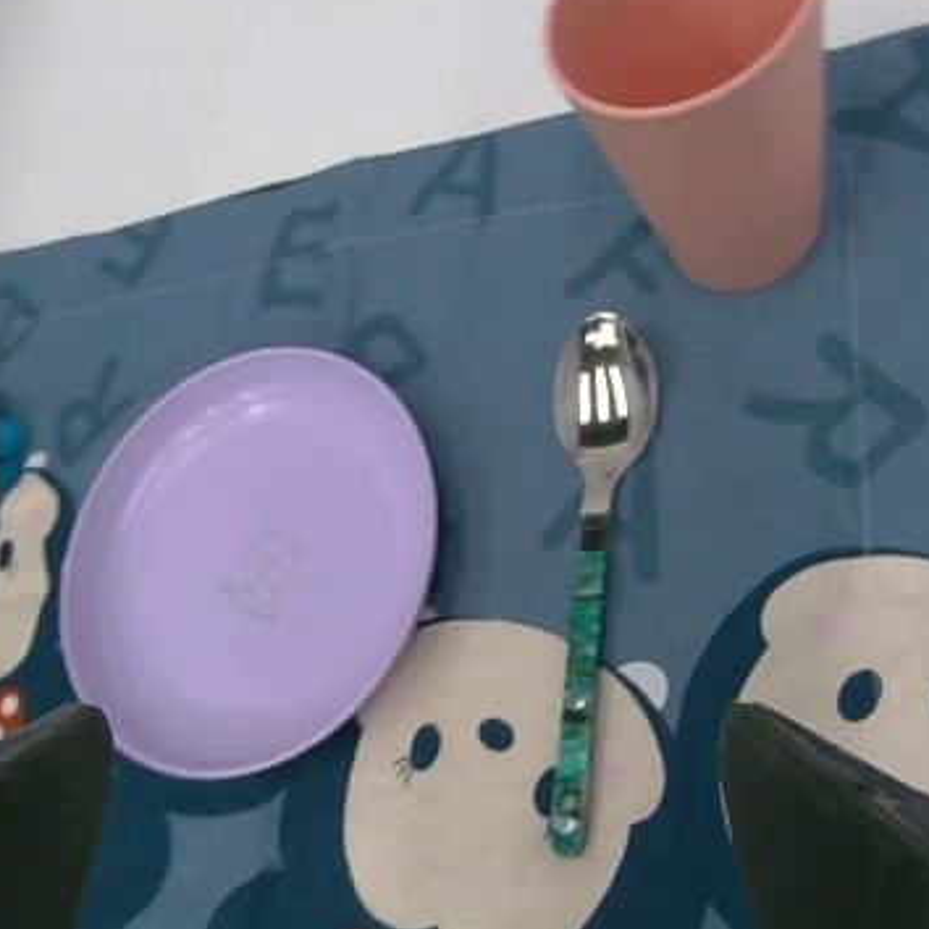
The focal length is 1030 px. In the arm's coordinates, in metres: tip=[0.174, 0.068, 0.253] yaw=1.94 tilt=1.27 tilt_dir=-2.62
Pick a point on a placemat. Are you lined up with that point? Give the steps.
Placemat: pixel (820, 560)
Where the gripper would land if it went straight down: (722, 862)
Error right in the picture ≈ 0.045 m
Error up in the picture ≈ 0.104 m
Picture right, in the arm's axes = (cos(yaw), sin(yaw)) = (cos(1.94), sin(1.94)) = (-0.361, 0.933)
Picture up, in the arm's axes = (-sin(yaw), cos(yaw)) = (-0.933, -0.361)
Move = error right * picture right + error up * picture up = 0.045 * (-0.361, 0.933) + 0.104 * (-0.933, -0.361) = (-0.113, 0.004) m
Target = tip + move = (0.174, 0.068) + (-0.113, 0.004) = (0.061, 0.072) m
Distance to move = sqrt((-0.113)^2 + 0.004^2) = 0.113 m
Lined up (within 0.02 m)? 0.113 >= 0.02, so no
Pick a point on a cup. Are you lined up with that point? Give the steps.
Cup: pixel (686, 45)
Where the gripper would land if it went straight down: (722, 862)
Error right in the picture ≈ 0.030 m (measured parallel to the ground, though from here the point appears left of the landing spot)
Error up in the picture ≈ 0.277 m
Picture right, in the arm's axes = (cos(yaw), sin(yaw)) = (cos(1.94), sin(1.94)) = (-0.361, 0.933)
Picture up, in the arm's axes = (-sin(yaw), cos(yaw)) = (-0.933, -0.361)
Move = error right * picture right + error up * picture up = 0.030 * (-0.361, 0.933) + 0.277 * (-0.933, -0.361) = (-0.269, -0.072) m
Target = tip + move = (0.174, 0.068) + (-0.269, -0.072) = (-0.095, -0.004) m
Distance to move = sqrt((-0.269)^2 + (-0.072)^2) = 0.278 m
Lined up (within 0.02 m)? 0.278 >= 0.02, so no
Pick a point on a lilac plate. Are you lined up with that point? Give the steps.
Lilac plate: pixel (247, 560)
Where the gripper would land if it went straight down: (722, 862)
Error right in the picture ≈ -0.204 m
Error up in the picture ≈ 0.144 m
Picture right, in the arm's axes = (cos(yaw), sin(yaw)) = (cos(1.94), sin(1.94)) = (-0.361, 0.933)
Picture up, in the arm's axes = (-sin(yaw), cos(yaw)) = (-0.933, -0.361)
Move = error right * picture right + error up * picture up = -0.204 * (-0.361, 0.933) + 0.144 * (-0.933, -0.361) = (-0.061, -0.242) m
Target = tip + move = (0.174, 0.068) + (-0.061, -0.242) = (0.113, -0.174) m
Distance to move = sqrt((-0.061)^2 + (-0.242)^2) = 0.250 m
Lined up (within 0.02 m)? 0.250 >= 0.02, so no
